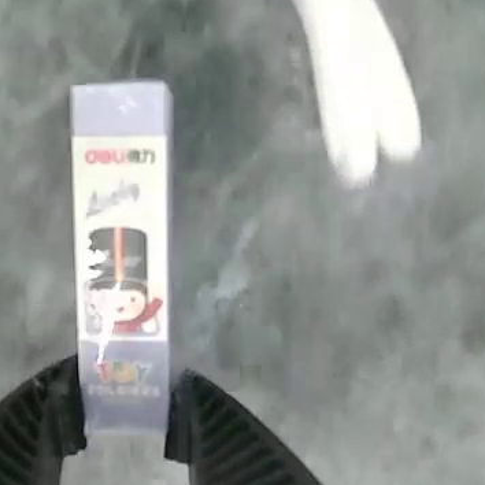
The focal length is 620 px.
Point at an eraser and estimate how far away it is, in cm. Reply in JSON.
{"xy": [119, 284], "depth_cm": 11.8}
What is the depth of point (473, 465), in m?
0.16
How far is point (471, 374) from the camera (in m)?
0.15
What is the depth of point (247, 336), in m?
0.15
